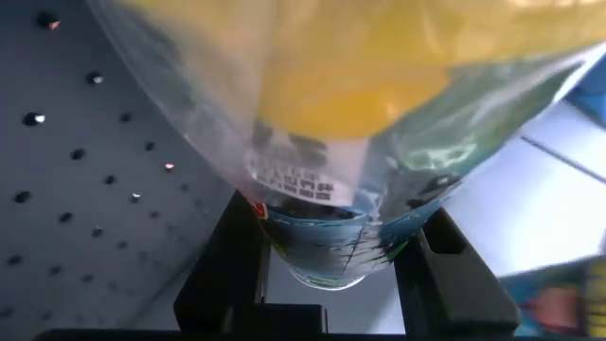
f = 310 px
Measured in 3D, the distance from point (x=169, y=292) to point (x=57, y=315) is 0.084 m.
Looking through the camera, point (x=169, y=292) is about 0.249 m away.
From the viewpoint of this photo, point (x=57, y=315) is 0.172 m away.
